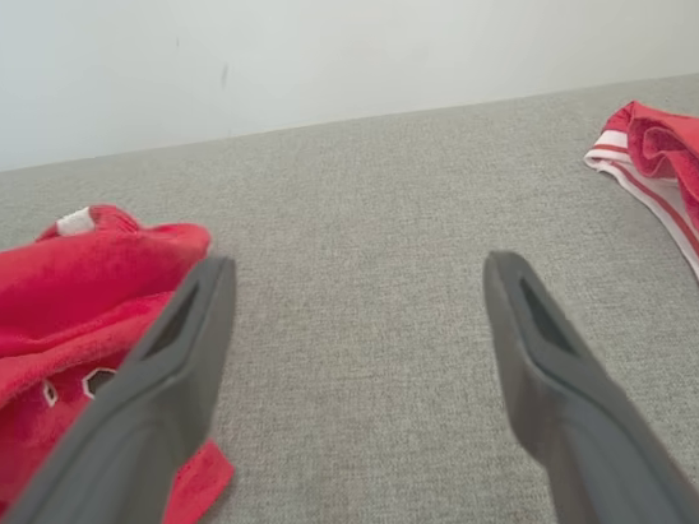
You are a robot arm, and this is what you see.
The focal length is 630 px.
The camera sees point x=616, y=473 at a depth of 0.070 meters.
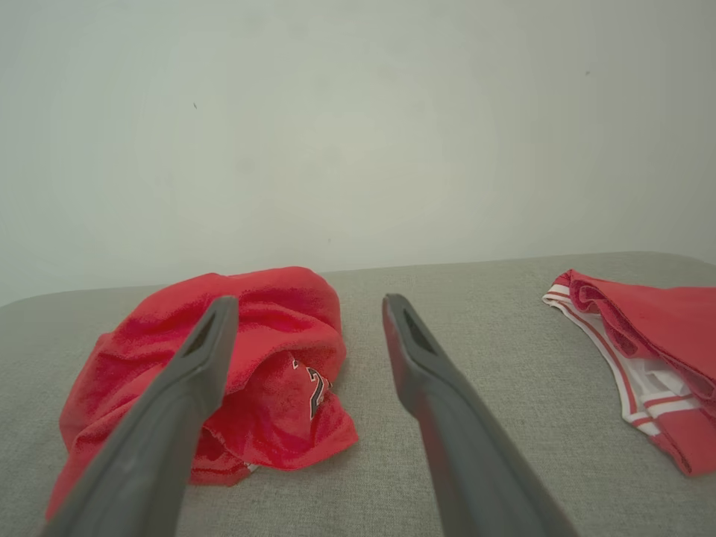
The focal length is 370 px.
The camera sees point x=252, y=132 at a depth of 0.589 meters.
